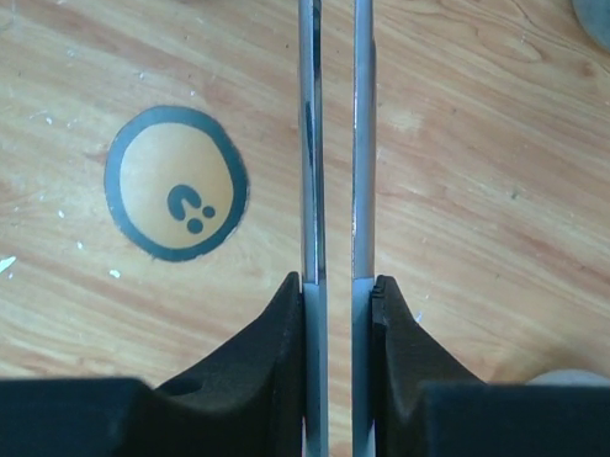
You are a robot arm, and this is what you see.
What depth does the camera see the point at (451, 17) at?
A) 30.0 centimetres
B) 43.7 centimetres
A
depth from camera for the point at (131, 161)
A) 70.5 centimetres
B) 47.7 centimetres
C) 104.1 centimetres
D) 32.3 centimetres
D
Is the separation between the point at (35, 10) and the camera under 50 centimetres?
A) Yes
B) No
A
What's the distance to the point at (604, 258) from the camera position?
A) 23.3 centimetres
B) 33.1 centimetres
B
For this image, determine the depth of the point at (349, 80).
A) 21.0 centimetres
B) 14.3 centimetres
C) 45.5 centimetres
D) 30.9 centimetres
D
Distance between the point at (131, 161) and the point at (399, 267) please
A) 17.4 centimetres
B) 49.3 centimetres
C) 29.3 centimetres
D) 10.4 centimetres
A
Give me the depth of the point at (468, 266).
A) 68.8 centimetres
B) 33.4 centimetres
B
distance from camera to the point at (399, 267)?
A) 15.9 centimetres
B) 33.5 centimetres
B
